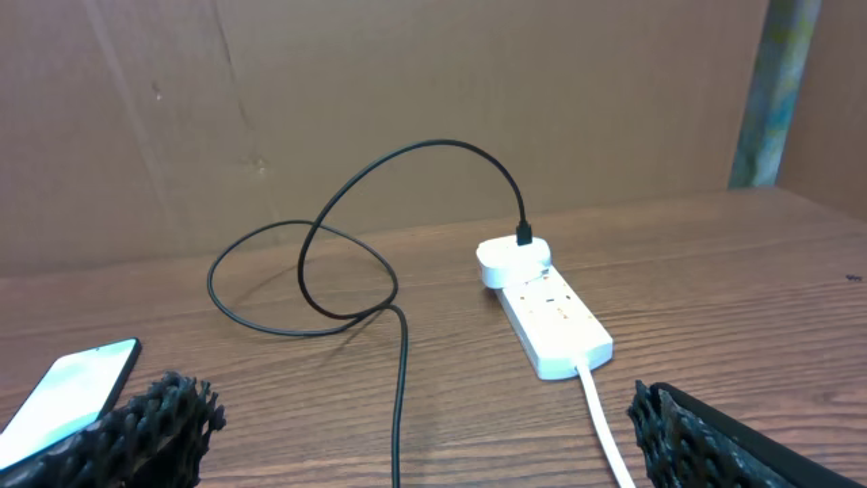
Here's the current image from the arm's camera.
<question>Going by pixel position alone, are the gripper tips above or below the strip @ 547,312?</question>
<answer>below</answer>
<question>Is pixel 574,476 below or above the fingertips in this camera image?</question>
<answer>below</answer>
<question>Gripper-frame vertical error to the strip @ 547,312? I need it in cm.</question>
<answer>14.3 down</answer>
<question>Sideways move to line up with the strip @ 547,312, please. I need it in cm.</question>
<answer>10.1 right</answer>
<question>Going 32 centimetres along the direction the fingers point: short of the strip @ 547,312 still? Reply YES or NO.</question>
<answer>NO</answer>
